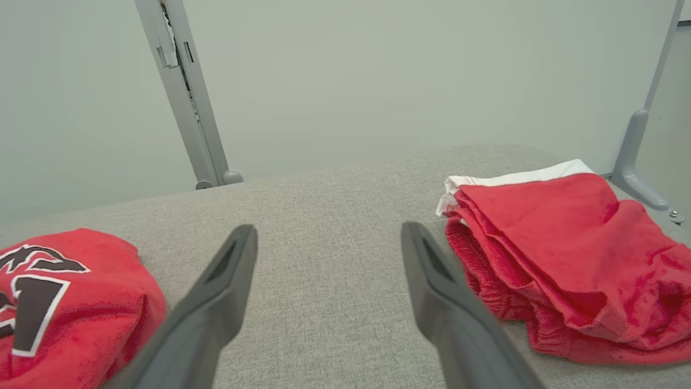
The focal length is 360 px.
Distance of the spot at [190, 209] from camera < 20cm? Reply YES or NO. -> NO
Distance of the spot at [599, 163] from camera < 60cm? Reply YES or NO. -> NO
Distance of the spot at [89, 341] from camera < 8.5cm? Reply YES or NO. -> NO
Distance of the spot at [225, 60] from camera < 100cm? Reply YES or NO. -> YES
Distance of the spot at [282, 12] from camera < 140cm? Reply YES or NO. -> YES
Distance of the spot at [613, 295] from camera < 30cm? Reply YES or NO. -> YES
